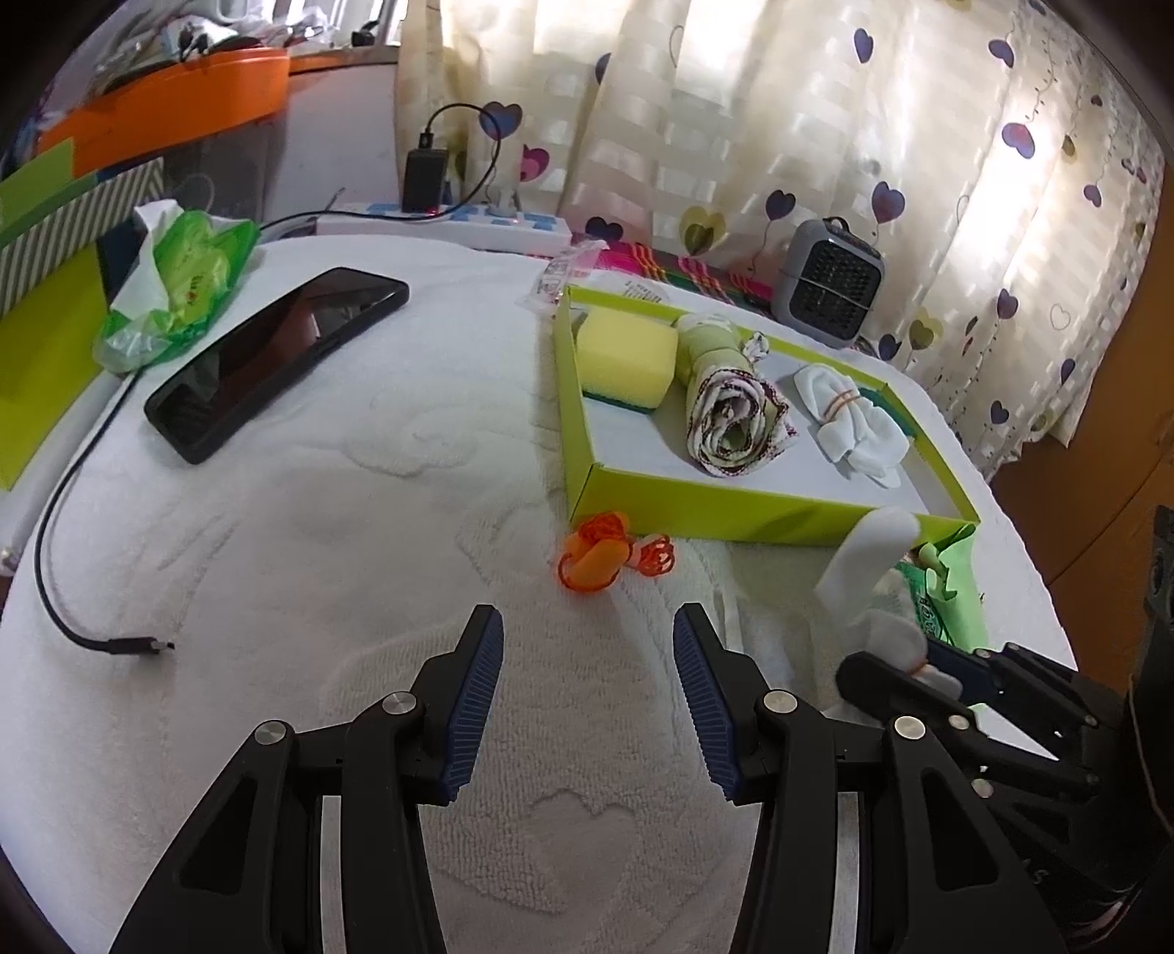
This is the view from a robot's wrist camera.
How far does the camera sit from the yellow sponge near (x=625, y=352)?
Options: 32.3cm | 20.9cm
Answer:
20.9cm
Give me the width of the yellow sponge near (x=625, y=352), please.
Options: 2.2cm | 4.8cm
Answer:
4.8cm
